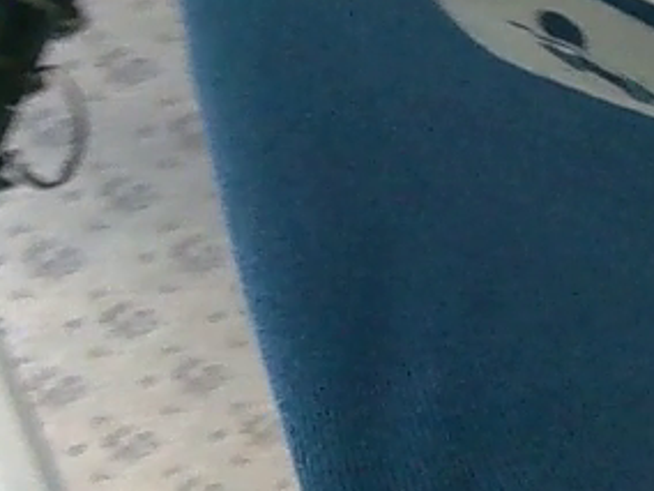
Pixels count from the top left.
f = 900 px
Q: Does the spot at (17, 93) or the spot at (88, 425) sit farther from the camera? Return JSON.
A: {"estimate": "spot at (88, 425)"}
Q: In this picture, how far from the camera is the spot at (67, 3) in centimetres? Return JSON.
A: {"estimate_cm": 55.7}
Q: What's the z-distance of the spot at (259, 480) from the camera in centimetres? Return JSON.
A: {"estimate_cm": 89.7}
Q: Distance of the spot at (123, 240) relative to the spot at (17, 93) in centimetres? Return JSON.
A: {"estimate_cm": 29.9}
